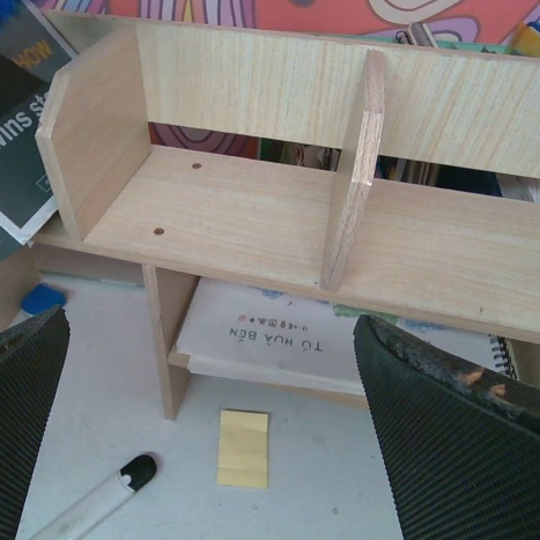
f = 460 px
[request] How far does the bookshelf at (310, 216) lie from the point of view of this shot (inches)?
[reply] 14 in
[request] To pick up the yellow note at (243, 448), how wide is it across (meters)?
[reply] 0.05 m
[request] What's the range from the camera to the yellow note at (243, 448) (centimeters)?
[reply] 48 cm
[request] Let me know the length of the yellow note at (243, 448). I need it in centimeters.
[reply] 8 cm
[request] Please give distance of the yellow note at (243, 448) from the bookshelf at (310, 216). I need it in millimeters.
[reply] 261 mm
